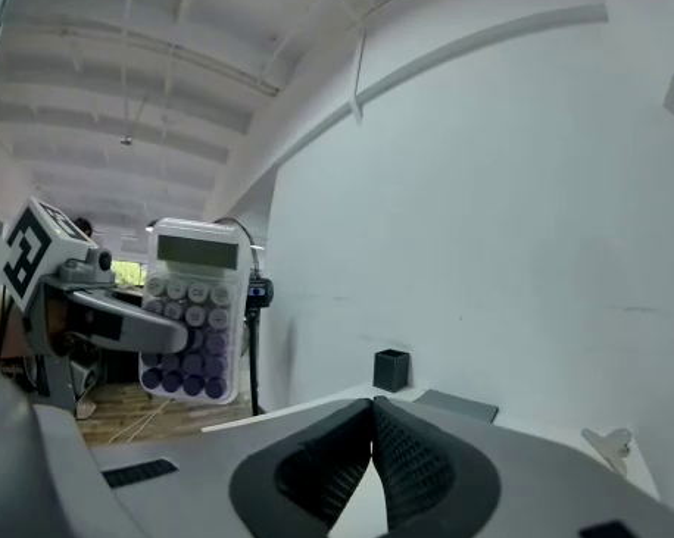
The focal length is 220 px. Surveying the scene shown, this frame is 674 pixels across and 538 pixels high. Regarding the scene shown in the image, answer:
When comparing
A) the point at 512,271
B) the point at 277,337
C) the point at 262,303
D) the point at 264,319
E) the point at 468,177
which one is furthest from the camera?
the point at 264,319

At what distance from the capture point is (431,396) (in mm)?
568

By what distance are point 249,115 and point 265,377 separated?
358.3 centimetres

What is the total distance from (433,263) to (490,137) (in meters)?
0.47

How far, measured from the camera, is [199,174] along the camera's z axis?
4.02 metres

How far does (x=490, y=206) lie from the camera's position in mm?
561

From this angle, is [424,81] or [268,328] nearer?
[424,81]

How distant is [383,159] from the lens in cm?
93.7

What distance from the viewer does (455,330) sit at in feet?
1.96

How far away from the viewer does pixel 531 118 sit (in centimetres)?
46.6

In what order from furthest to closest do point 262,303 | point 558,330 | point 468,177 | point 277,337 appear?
point 277,337 > point 262,303 > point 468,177 > point 558,330

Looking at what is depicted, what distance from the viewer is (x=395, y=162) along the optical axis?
87.9cm

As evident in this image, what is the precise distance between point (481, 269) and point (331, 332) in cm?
72.8

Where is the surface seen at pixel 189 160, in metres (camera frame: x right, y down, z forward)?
(-2.799, -2.024, 3.691)

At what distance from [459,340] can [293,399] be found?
1121mm

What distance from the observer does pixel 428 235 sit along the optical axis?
0.72 meters

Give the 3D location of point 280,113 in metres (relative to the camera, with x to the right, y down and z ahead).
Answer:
(-0.610, -1.575, 2.043)

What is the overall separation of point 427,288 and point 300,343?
840 mm

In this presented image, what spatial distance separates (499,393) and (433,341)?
25.5 cm

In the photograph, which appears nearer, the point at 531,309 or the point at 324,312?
the point at 531,309

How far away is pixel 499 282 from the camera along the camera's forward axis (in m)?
0.52

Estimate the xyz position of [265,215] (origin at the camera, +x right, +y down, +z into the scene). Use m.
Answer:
(-0.920, -0.689, 2.826)
